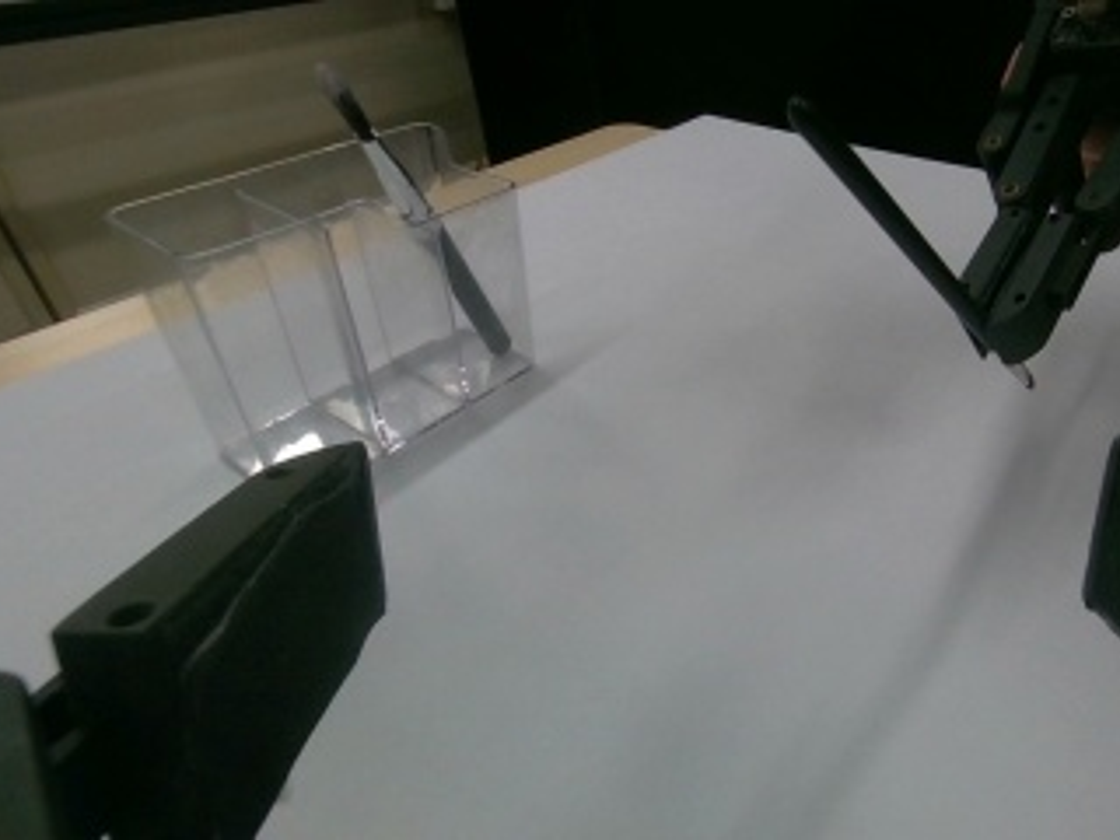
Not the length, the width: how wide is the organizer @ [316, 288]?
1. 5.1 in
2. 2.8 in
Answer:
1.
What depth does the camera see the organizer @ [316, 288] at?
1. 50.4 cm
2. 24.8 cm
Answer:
2.
